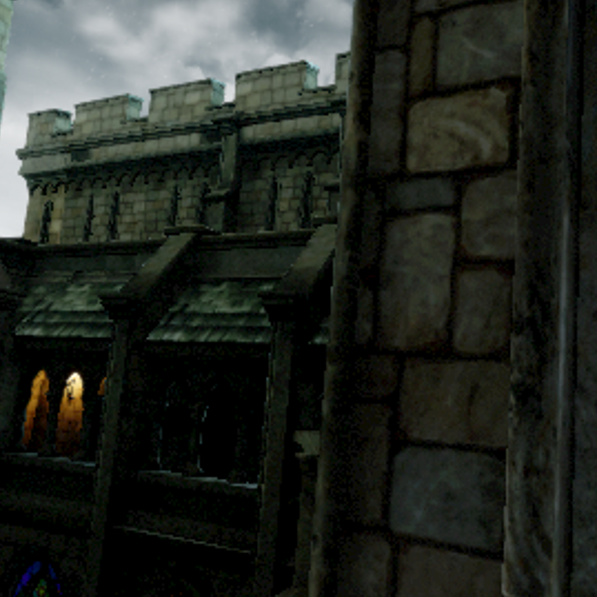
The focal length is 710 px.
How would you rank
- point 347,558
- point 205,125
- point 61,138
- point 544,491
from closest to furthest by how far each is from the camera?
point 544,491
point 347,558
point 205,125
point 61,138

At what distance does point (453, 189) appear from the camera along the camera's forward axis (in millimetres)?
2561

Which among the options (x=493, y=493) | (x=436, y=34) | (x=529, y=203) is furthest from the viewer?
(x=436, y=34)

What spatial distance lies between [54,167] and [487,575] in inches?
862

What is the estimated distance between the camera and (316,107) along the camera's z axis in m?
17.3

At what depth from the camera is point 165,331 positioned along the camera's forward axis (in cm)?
1331

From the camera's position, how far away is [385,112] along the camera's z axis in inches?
109

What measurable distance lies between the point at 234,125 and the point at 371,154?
16232 mm

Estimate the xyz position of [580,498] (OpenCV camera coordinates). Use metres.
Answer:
(0.32, 0.22, 0.78)

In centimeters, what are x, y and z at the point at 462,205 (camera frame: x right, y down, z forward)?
(60, -33, 252)

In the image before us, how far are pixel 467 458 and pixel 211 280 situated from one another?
12.1 meters

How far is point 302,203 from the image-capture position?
17.5 metres

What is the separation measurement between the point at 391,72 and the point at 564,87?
6.51 feet

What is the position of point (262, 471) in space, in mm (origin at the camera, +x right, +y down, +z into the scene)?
(-526, 2707, 11132)

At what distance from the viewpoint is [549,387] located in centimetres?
84

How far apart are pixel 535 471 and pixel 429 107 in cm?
206

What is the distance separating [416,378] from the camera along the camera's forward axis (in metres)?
2.50

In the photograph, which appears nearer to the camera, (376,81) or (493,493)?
(493,493)

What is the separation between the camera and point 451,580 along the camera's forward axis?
2319mm

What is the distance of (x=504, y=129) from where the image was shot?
249 centimetres

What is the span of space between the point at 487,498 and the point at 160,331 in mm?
11500

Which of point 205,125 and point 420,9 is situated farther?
point 205,125
